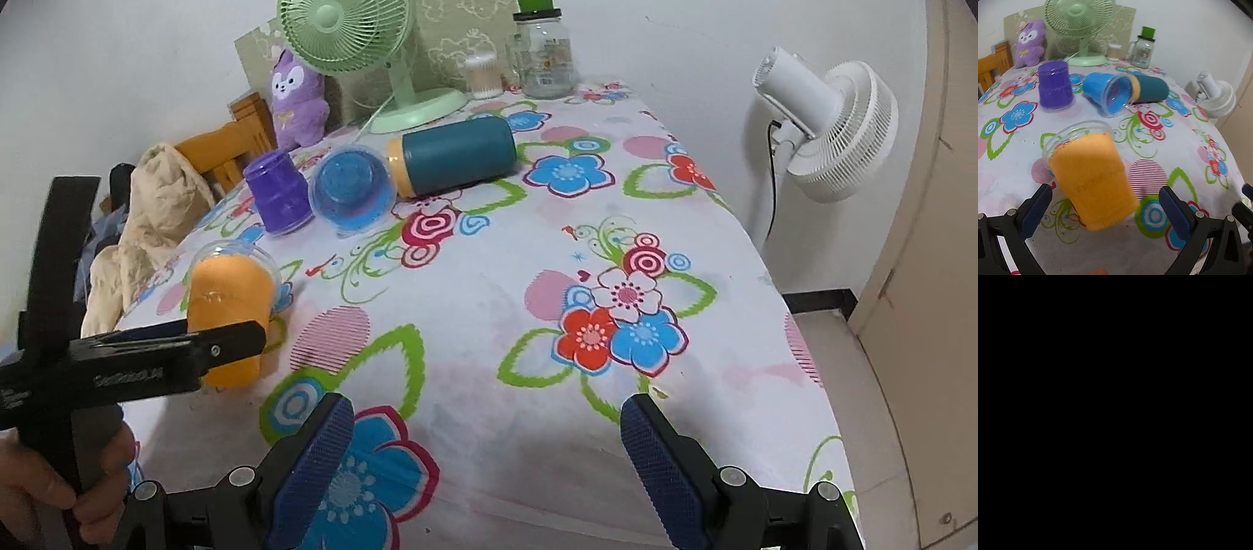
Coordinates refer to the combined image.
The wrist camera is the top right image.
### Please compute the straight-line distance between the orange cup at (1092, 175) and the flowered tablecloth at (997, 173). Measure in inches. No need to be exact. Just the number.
6

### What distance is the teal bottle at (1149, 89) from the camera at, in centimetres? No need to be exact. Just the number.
25

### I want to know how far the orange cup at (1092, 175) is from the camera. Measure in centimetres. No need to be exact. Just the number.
10

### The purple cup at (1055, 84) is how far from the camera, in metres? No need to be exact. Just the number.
0.18

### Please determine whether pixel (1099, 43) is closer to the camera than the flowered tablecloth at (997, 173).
No.

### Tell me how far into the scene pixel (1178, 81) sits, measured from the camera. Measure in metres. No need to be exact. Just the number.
0.70

